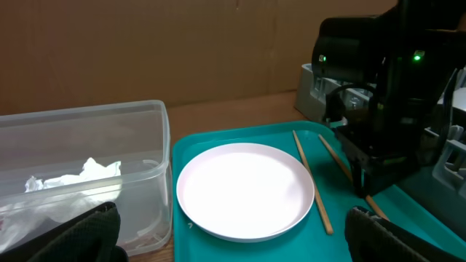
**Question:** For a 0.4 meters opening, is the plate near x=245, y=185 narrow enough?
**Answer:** Yes

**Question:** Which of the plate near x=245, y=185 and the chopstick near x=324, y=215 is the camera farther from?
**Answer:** The plate

